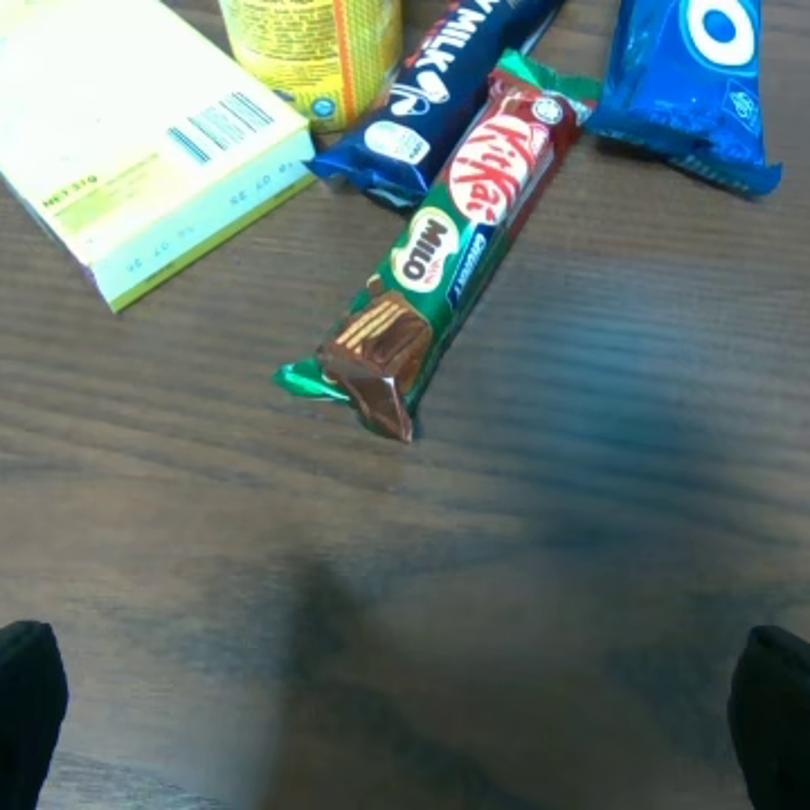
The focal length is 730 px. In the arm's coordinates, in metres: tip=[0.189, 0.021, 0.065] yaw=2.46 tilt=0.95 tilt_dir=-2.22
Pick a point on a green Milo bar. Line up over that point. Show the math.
Green Milo bar: pixel (421, 293)
Where the gripper would land: (398, 717)
Error right in the picture ≈ 0.008 m
Error up in the picture ≈ 0.100 m
Picture right, in the arm's axes = (cos(yaw), sin(yaw)) = (cos(2.46), sin(2.46)) = (-0.777, 0.630)
Picture up, in the arm's axes = (-sin(yaw), cos(yaw)) = (-0.630, -0.777)
Move = error right * picture right + error up * picture up = 0.008 * (-0.777, 0.630) + 0.100 * (-0.630, -0.777) = (-0.069, -0.073) m
Target = tip + move = (0.189, 0.021) + (-0.069, -0.073) = (0.120, -0.052) m
Distance to move = sqrt((-0.069)^2 + (-0.073)^2) = 0.100 m
Lined up to begin with (within 0.02 m)? 0.100 >= 0.02, so no
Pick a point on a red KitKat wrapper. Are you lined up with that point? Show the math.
Red KitKat wrapper: pixel (500, 158)
Where the gripper would land: (398, 717)
Error right in the picture ≈ 0.030 m
Error up in the picture ≈ 0.145 m
Picture right, in the arm's axes = (cos(yaw), sin(yaw)) = (cos(2.46), sin(2.46)) = (-0.777, 0.630)
Picture up, in the arm's axes = (-sin(yaw), cos(yaw)) = (-0.630, -0.777)
Move = error right * picture right + error up * picture up = 0.030 * (-0.777, 0.630) + 0.145 * (-0.630, -0.777) = (-0.115, -0.094) m
Target = tip + move = (0.189, 0.021) + (-0.115, -0.094) = (0.074, -0.073) m
Distance to move = sqrt((-0.115)^2 + (-0.094)^2) = 0.149 m
Lined up (within 0.02 m)? 0.149 >= 0.02, so no
